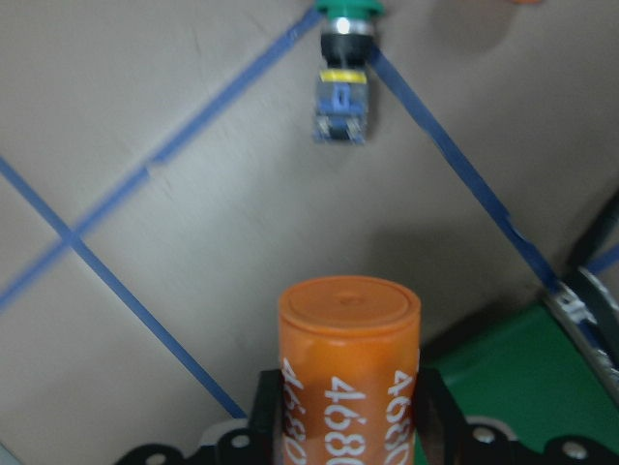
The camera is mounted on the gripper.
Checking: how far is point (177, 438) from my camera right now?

About 35.7 cm.

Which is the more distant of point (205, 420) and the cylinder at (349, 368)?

Point (205, 420).

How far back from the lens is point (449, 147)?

About 28.0 cm.

